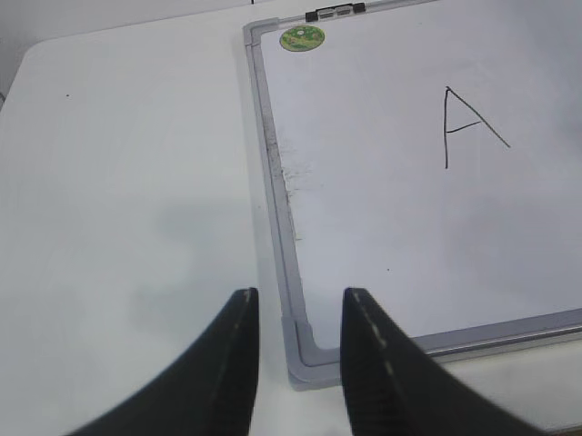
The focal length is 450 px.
**Question:** Give the depth of the round green sticker relative to the camera. Reply in plain English.
**Answer:** The round green sticker is at a depth of 54.1 cm.

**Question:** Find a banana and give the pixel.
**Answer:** I don't see any banana in this image.

**Question:** Estimate the camera's range to point (x=401, y=298). Reply in plain English.
**Answer:** From the viewpoint of this photo, point (x=401, y=298) is 32.4 cm away.

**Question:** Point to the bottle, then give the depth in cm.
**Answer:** I can't see the bottle here.

